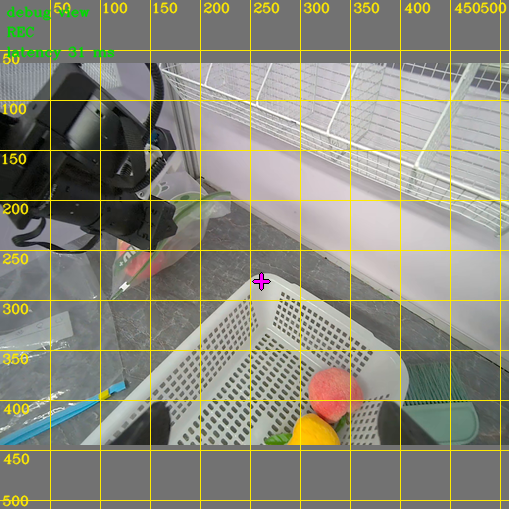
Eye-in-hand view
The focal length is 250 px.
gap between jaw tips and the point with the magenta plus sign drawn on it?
12.6 inches

